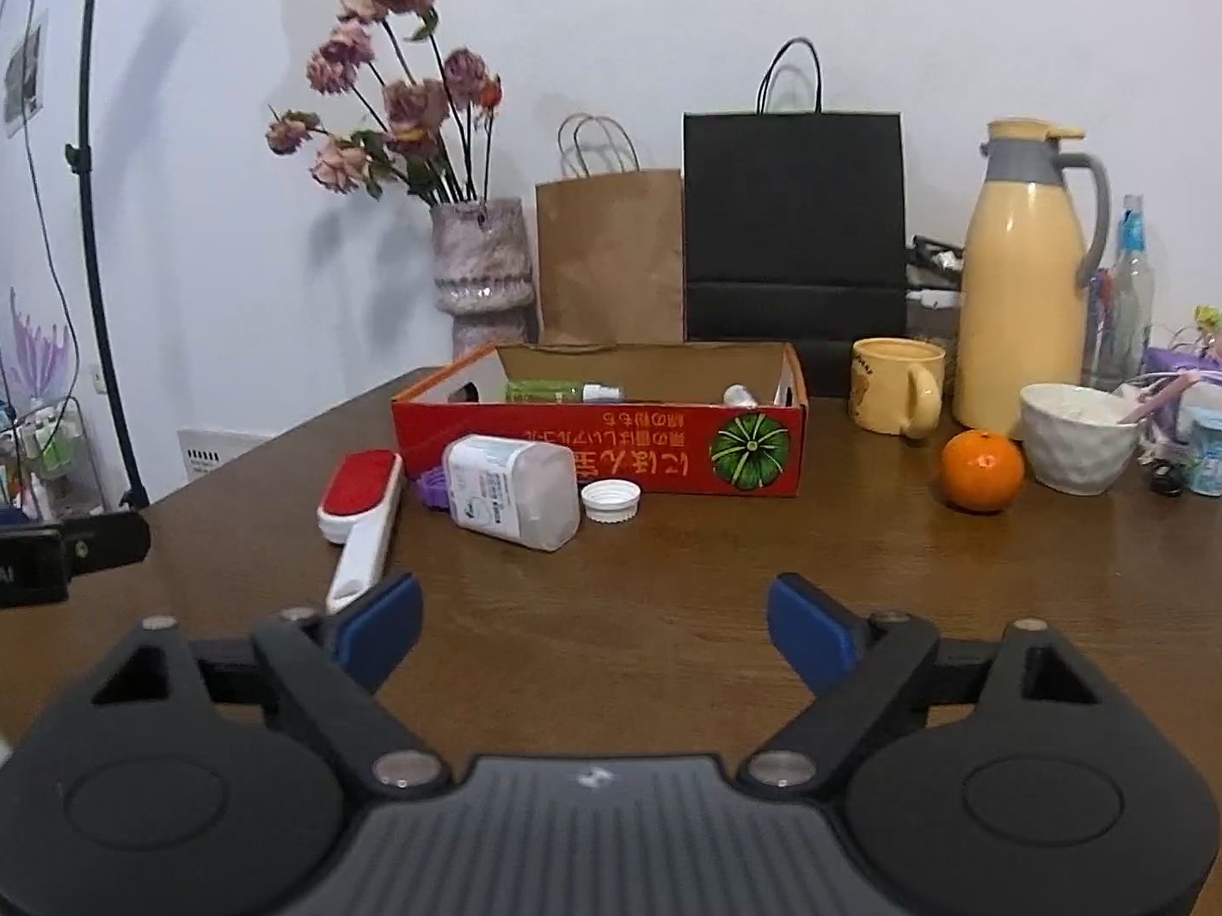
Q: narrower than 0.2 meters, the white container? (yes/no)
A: yes
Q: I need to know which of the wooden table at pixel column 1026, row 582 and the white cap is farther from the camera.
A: The white cap is the farther one.
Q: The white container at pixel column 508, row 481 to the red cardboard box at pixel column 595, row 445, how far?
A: That's roughly 0.103 meters.
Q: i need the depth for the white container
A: About 0.394 meters from the camera.
